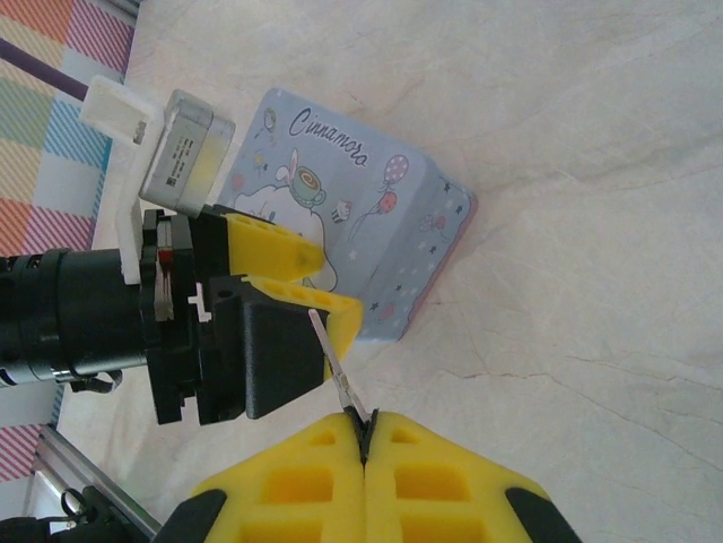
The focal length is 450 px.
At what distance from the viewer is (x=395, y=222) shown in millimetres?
250

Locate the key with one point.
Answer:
[337, 367]

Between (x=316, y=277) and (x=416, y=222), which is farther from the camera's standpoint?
(x=316, y=277)

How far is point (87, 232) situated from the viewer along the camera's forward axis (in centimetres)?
75.8

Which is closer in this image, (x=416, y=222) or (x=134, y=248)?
(x=134, y=248)

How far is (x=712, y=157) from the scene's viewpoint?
0.225m

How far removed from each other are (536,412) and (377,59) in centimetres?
30.3

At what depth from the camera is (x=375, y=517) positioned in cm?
5.8

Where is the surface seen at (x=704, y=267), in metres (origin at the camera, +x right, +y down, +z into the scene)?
(0.175, -0.003, 0.221)

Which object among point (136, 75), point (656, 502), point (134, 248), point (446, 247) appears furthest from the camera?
point (136, 75)

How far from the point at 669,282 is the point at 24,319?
0.300 meters

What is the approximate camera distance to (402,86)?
0.357 metres

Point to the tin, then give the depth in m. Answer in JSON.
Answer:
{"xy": [340, 192], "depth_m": 0.279}

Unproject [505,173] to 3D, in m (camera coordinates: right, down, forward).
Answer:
(0.099, -0.066, 0.293)

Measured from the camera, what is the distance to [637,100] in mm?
250

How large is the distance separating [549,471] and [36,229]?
787 millimetres

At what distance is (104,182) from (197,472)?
56.1 cm

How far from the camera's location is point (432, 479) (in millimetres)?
72

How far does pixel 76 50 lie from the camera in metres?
0.724
